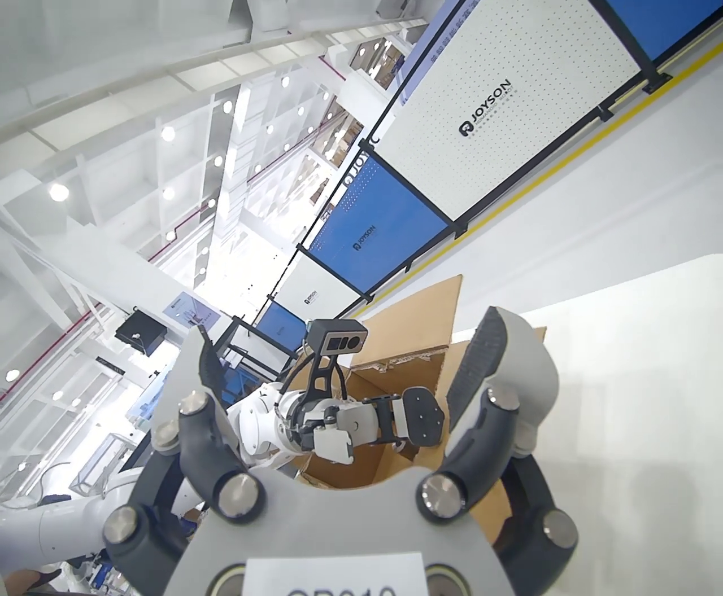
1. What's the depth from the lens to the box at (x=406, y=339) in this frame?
Approximately 452 mm.
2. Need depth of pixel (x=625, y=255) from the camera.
Approximately 1001 mm.
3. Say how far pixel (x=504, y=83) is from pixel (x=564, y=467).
Approximately 2213 mm.
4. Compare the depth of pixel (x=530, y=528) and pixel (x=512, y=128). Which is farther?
Pixel (x=512, y=128).
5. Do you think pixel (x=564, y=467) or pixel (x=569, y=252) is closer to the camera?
Pixel (x=564, y=467).
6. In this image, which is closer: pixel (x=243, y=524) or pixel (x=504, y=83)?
Pixel (x=243, y=524).
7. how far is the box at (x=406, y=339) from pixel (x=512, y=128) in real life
Approximately 2130 mm.
